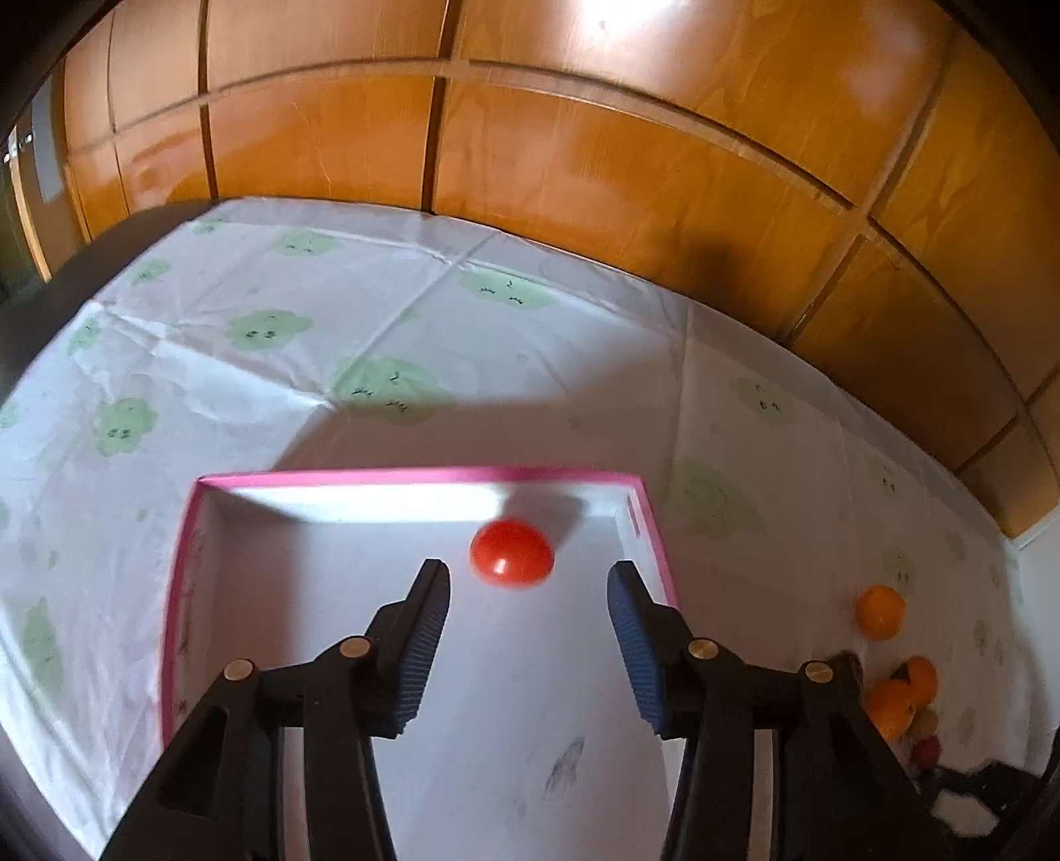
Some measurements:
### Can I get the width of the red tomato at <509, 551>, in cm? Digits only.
3.0

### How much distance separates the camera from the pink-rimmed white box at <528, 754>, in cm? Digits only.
11.9

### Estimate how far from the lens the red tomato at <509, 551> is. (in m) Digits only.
0.140

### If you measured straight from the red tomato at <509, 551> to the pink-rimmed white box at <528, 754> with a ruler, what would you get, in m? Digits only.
0.077

